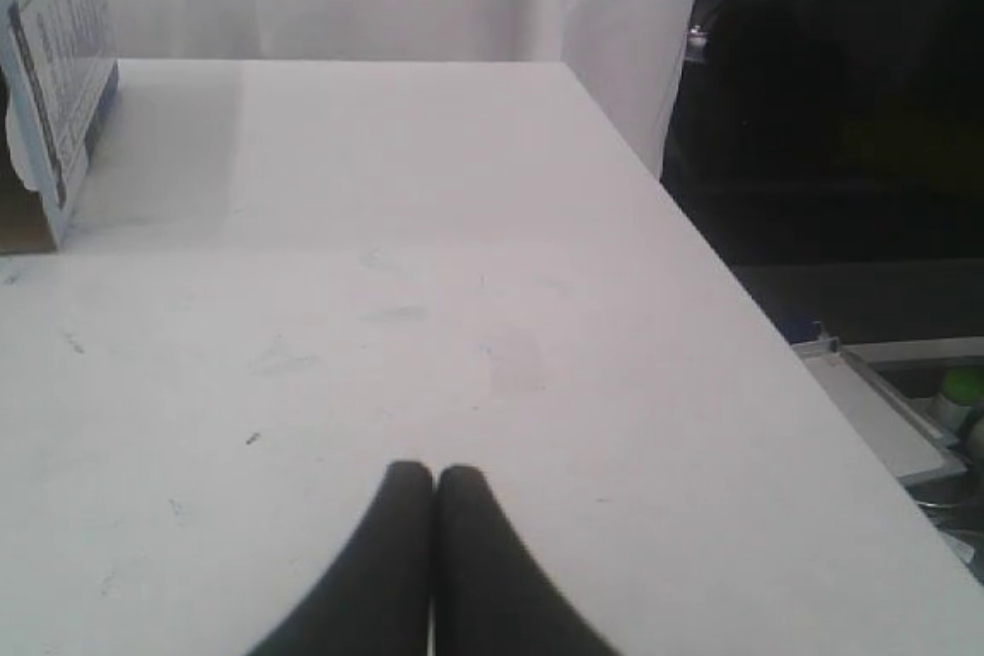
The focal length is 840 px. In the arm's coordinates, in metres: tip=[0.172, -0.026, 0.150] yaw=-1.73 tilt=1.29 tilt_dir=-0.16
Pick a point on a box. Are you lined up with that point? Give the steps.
Box: at (11, 93)
Going straight down, the gripper lands: below the image
Error right in the image ≈ -0.196 m
Error up in the image ≈ 0.302 m
Image right, in the arm's axes = (cos(yaw), sin(yaw)) = (cos(-1.73), sin(-1.73)) = (-0.159, -0.987)
Image up, in the arm's axes = (-sin(yaw), cos(yaw)) = (0.987, -0.159)
Move = error right · image right + error up · image up = -0.196 · (-0.159, -0.987) + 0.302 · (0.987, -0.159) = (0.329, 0.145) m
New position = tip + move = (0.172, -0.026) + (0.329, 0.145) = (0.501, 0.119) m
Length of the move = √(0.329² + 0.145²) = 0.360 m
Lined up (within 0.02 m)? 0.360 ≥ 0.02, so no
